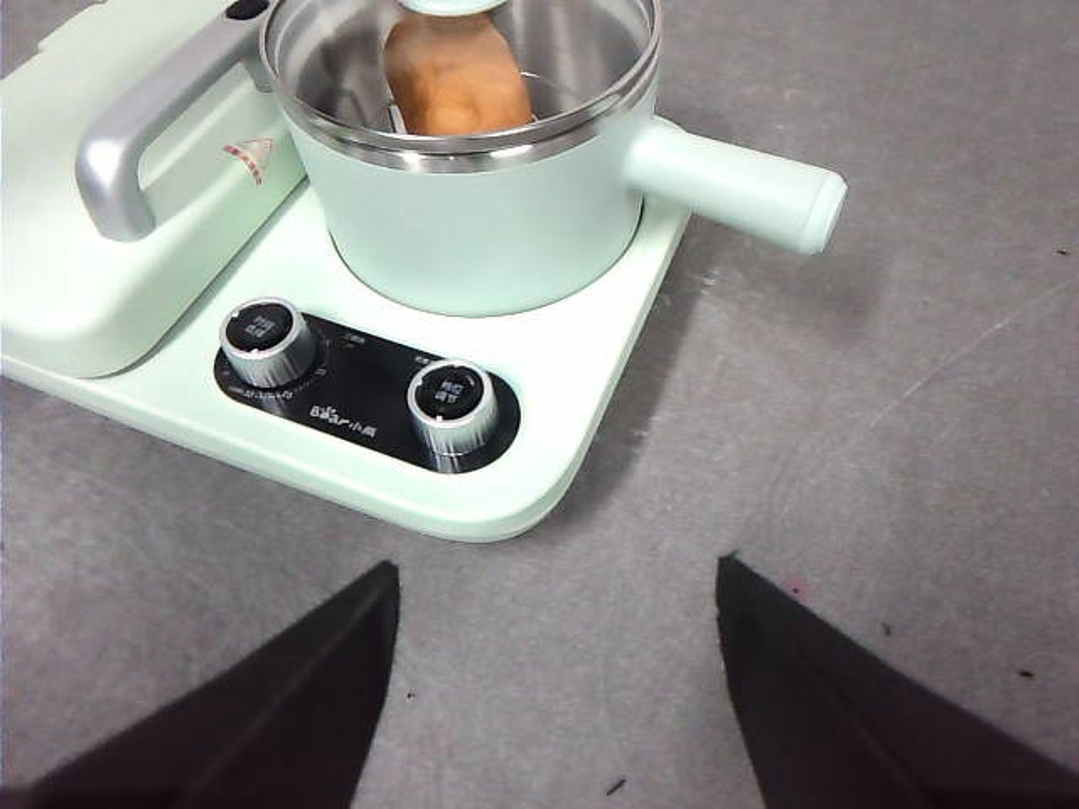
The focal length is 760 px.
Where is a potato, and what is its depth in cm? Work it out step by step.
Position in the image: (457, 76)
Endpoints: (385, 68), (518, 68)
Span in the image = 518 − 385 = 133 px
Real span ≈ 5.7 cm
Distance from the camera = focal length × real span ÷ span in the image = 760 × 5.7 ÷ 133 = 32.6 cm
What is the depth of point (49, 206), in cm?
33.2
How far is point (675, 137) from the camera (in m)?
0.303
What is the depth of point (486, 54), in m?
0.306
